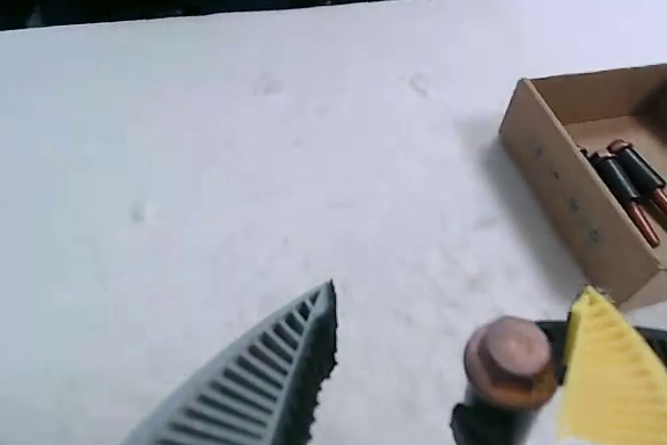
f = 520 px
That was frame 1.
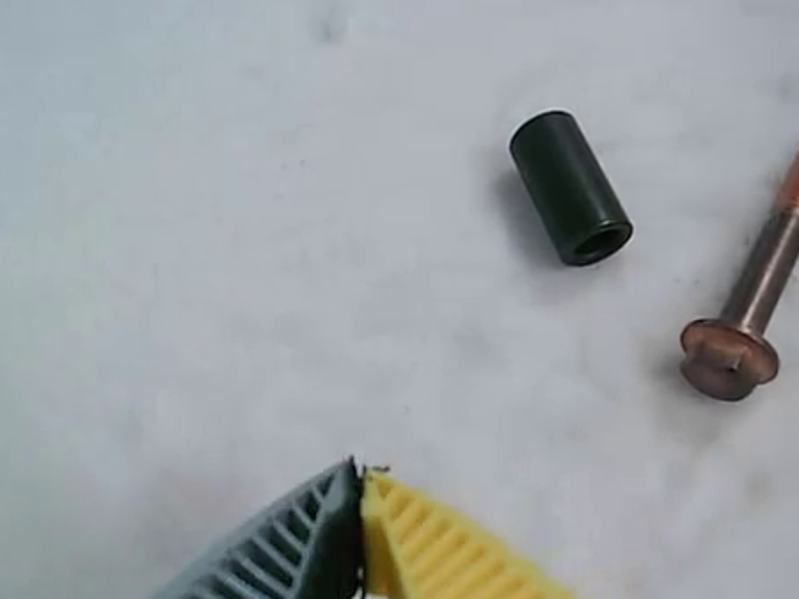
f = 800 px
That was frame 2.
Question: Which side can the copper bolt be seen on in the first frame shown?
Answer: Right

